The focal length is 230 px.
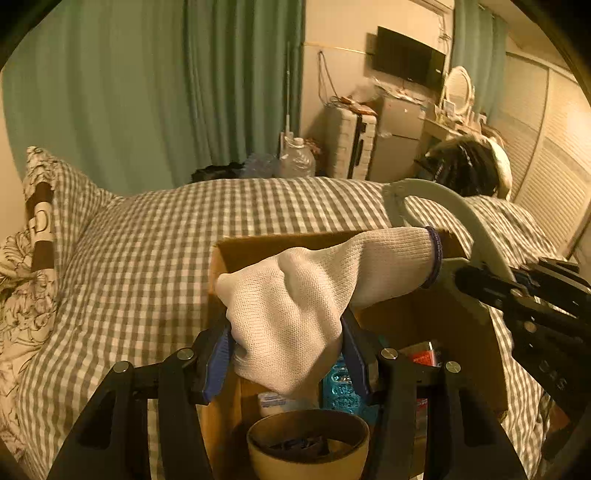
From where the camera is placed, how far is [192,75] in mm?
1259

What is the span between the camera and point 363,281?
0.106 m

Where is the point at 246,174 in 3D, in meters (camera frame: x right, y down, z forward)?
(-0.288, -0.551, 1.513)

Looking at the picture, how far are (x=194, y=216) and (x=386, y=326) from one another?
1.067 feet

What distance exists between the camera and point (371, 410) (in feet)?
0.528

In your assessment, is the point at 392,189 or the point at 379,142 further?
the point at 379,142

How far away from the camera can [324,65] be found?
1335mm

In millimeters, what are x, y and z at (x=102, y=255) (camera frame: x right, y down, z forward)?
(-303, 4, 283)

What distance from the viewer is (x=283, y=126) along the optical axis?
1.751 meters

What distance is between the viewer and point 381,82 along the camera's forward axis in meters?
1.389

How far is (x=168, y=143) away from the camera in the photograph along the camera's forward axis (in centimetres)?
119.9

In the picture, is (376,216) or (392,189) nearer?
(392,189)

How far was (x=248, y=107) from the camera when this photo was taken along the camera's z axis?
1.600 m

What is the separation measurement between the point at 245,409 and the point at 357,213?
31.3 centimetres

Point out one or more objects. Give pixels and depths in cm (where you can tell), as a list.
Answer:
- checked pillow [55,192]
- open cardboard box [258,247]: 17.5 cm
- blue blister pack [340,391]: 18.3 cm
- brown bowl [308,443]: 13.9 cm
- floral duvet [18,295]
- white knit sock [295,306]: 10.0 cm

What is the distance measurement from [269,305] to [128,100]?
115.3 centimetres

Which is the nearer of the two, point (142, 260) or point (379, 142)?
point (142, 260)

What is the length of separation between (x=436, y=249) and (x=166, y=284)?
286 millimetres
